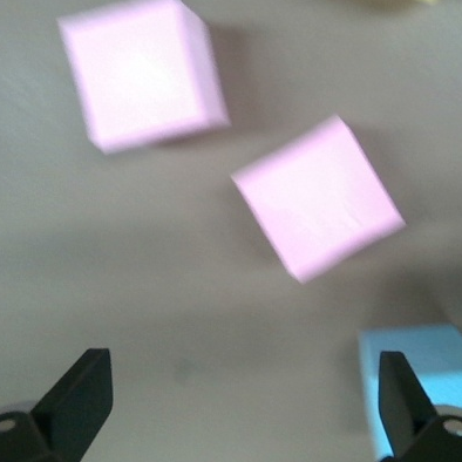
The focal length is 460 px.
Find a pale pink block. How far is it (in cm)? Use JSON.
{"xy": [314, 194], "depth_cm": 22.5}
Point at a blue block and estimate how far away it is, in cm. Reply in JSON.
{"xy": [453, 375], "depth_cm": 23.5}
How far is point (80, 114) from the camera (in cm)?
29.0
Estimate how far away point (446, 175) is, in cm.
27.5
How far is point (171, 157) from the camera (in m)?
0.290
